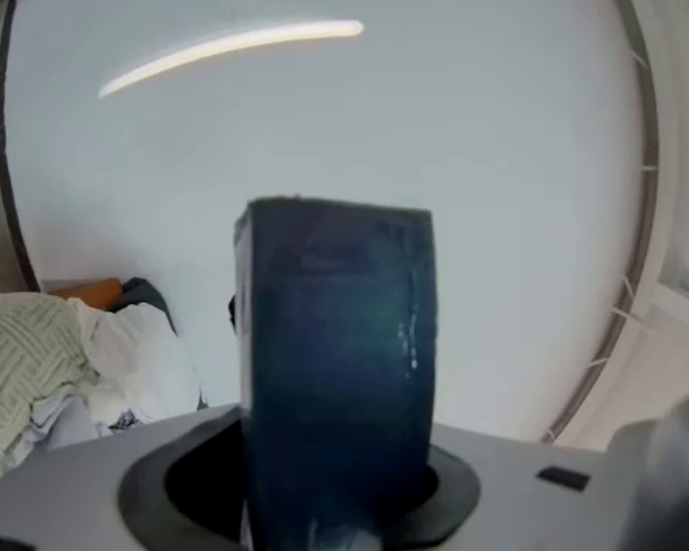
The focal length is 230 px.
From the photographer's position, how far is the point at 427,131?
33.6cm

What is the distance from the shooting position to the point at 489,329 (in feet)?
1.67

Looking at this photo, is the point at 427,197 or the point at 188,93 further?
the point at 427,197

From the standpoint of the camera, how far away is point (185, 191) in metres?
0.28

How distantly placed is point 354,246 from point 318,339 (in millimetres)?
26

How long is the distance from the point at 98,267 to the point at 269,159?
14.51 inches

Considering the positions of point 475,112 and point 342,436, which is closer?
point 342,436

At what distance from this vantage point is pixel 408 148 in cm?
34.5

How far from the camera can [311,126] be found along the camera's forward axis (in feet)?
0.96

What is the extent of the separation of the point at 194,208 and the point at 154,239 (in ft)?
0.30

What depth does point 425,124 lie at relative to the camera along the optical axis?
0.33 metres

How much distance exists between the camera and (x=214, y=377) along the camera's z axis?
36.9cm

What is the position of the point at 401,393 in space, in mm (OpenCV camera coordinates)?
(16, 32, 60)

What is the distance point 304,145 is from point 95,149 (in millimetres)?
315

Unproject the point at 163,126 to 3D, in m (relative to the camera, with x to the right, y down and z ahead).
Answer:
(-0.230, -0.208, 0.228)

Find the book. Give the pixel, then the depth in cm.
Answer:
[335, 362], 5.7 cm

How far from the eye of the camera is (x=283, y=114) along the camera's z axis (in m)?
0.27

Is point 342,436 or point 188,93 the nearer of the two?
point 342,436
